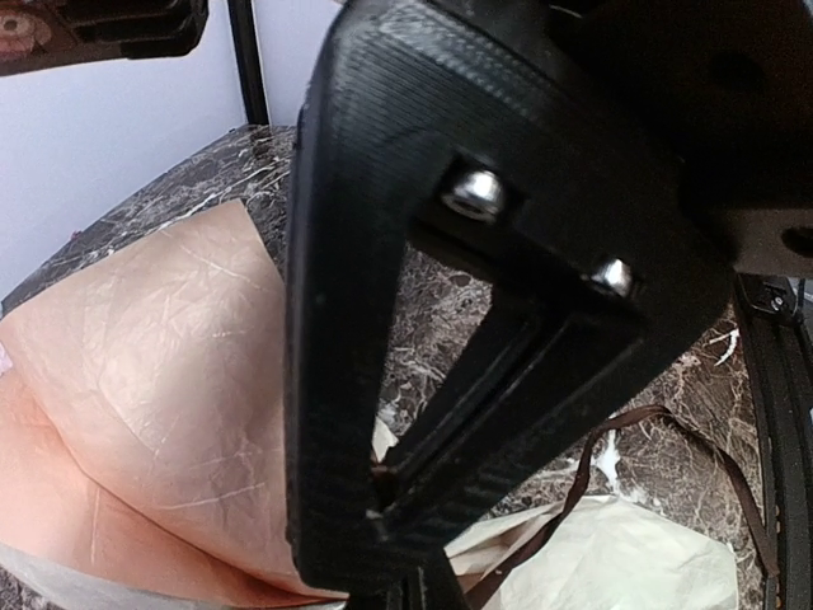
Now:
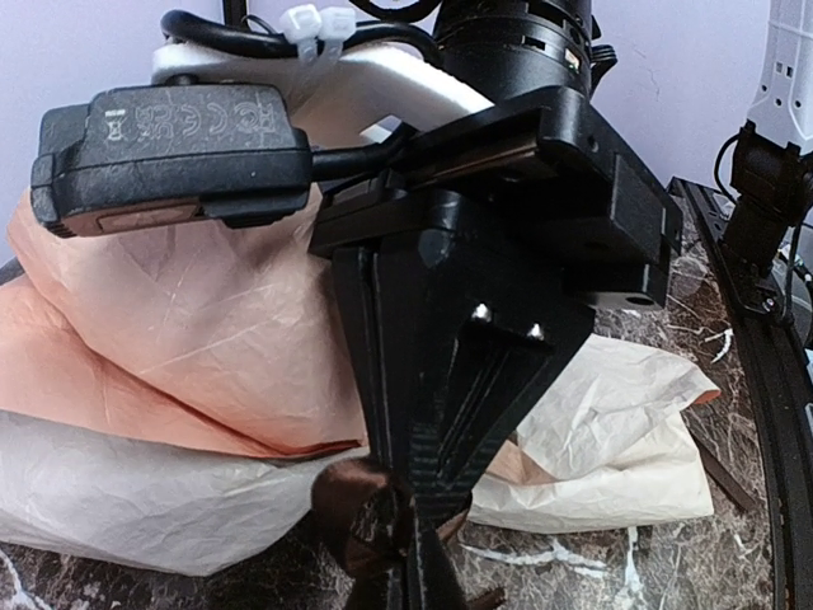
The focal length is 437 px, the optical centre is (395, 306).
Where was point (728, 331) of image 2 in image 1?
[734, 331]
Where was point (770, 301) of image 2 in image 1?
[779, 300]
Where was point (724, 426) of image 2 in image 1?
[724, 432]
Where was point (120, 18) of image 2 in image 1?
hidden
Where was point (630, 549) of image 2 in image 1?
hidden
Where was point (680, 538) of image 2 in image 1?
hidden
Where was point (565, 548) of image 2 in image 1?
hidden
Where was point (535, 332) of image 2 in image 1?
moved
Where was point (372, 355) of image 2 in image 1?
moved
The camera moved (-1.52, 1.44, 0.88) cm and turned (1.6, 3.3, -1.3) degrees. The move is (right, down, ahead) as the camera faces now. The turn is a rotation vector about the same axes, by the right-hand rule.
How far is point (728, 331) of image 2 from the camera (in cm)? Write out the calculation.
In image 1: (734, 331)
Lens distortion: too large to triangulate
Depth ≈ 28.6 cm
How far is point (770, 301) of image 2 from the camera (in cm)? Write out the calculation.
In image 1: (779, 300)
Lens distortion: too large to triangulate
Depth ≈ 29.4 cm
